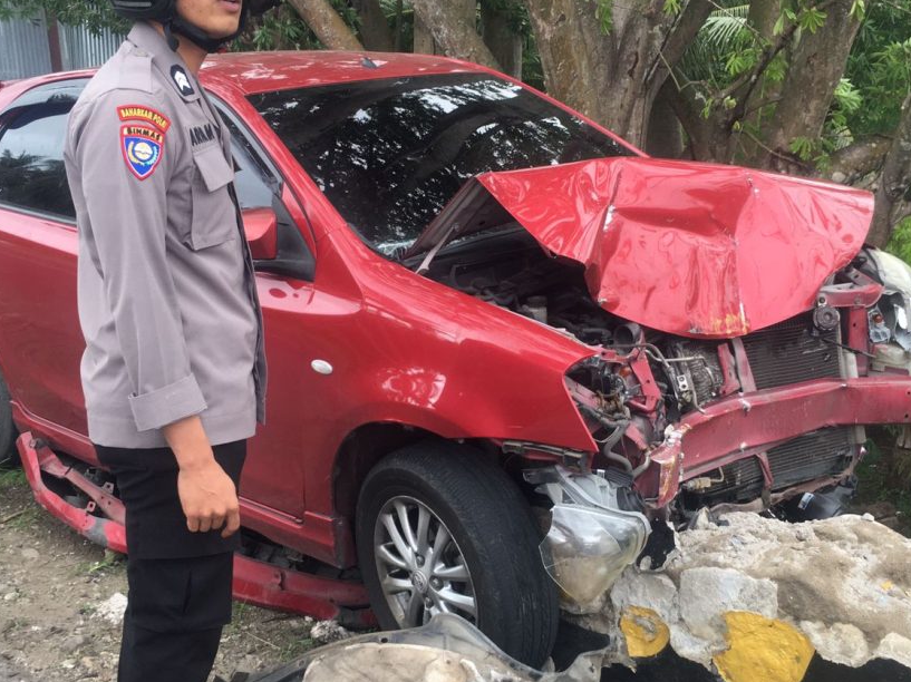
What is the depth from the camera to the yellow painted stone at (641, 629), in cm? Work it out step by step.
Opposite edges: (638, 606), (638, 659)
Physical size parallel to the image plane ≈ 15.6 cm
Apparent size = 659 - 606 = 53 px
Focal length ≈ 1080 px
Distance from the camera = focal length × physical size / apparent size = 1080 × 15.6 / 53 = 317.9 cm
